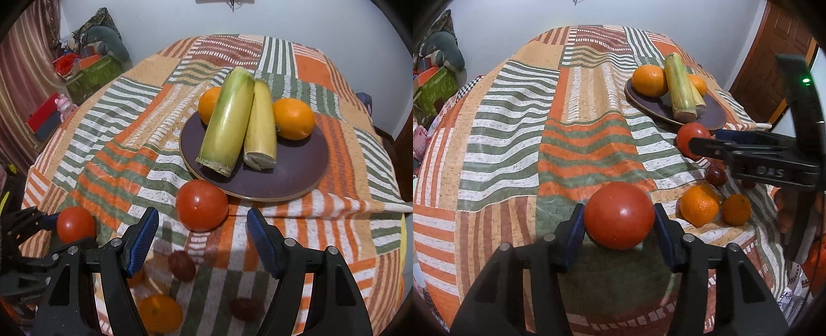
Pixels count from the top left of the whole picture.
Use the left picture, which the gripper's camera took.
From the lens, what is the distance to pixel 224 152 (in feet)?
0.454

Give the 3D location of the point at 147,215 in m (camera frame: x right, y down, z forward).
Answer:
(-0.037, 0.030, 0.101)

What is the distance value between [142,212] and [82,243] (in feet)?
0.243

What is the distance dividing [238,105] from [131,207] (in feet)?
0.502

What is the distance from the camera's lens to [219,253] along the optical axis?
0.120m

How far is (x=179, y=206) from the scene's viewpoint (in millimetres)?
131

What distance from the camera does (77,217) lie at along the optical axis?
0.397 feet

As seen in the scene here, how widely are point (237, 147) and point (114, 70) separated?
159.4 cm

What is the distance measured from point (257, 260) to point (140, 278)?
0.102 m

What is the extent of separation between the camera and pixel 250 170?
0.169 meters

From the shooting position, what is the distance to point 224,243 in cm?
12.6

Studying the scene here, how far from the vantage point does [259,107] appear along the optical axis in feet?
0.512

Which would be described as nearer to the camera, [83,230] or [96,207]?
[83,230]

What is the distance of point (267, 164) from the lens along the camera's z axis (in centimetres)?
15.1

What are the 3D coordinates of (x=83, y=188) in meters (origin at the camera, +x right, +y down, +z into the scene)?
(-0.164, 0.024, 0.177)

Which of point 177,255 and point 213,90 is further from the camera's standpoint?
point 213,90

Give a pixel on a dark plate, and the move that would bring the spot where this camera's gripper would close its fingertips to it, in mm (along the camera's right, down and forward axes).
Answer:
(297, 178), offset (97, -29, 14)

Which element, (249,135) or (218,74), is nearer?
(249,135)
